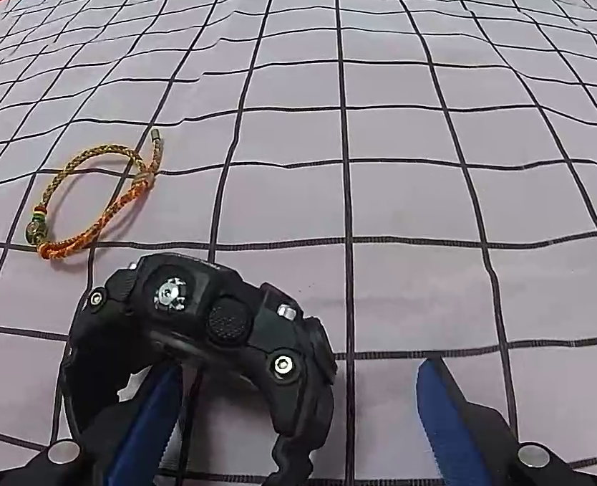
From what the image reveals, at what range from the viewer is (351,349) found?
0.397 feet

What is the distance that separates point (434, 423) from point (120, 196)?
14.3 centimetres

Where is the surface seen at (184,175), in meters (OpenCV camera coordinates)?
(-0.046, -0.028, 0.173)

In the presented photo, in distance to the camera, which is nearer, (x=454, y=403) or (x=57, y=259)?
(x=454, y=403)

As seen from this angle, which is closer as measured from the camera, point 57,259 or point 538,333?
point 538,333

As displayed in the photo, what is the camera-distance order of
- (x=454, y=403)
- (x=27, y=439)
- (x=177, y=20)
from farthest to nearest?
(x=177, y=20)
(x=27, y=439)
(x=454, y=403)

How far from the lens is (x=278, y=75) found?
21.3 cm

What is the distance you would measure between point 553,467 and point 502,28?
27.1 cm

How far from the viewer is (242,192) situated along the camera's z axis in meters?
0.163

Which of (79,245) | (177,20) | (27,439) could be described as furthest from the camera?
(177,20)

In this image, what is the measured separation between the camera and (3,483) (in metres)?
0.062

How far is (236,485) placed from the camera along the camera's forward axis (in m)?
0.100

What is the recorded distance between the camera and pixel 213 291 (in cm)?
8.8

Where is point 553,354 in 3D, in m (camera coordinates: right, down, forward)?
(0.076, 0.032, 0.112)

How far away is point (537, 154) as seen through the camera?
0.539 ft

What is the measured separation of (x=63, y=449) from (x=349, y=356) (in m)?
0.079

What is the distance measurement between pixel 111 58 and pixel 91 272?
0.583 feet

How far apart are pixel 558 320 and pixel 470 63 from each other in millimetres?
154

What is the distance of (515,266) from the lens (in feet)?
0.434

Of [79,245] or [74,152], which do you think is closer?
[79,245]

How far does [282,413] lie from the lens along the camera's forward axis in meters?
0.083

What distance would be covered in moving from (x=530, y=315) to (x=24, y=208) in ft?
0.666

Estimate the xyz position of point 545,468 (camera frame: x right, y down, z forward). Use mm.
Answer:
(46, 42, 65)
